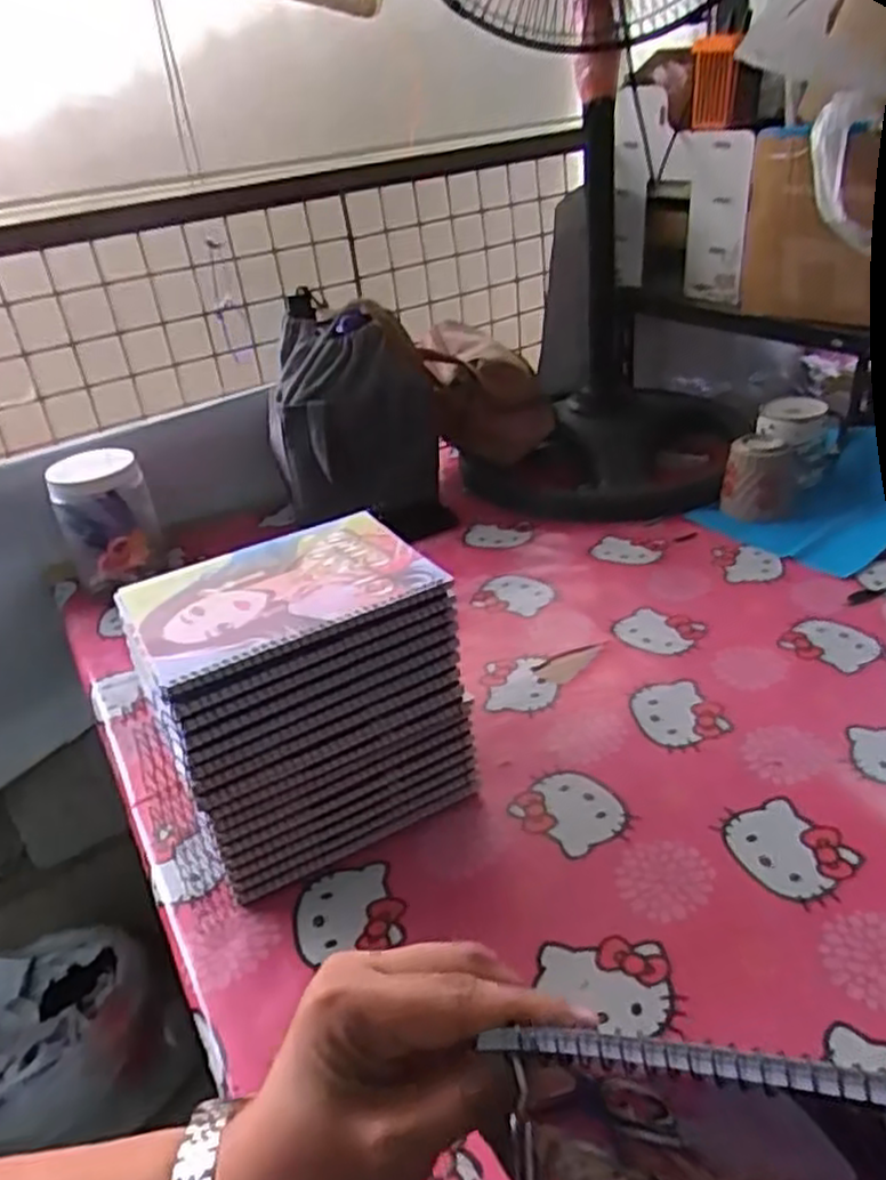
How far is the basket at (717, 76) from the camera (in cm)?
111.2
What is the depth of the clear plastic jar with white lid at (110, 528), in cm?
97.2
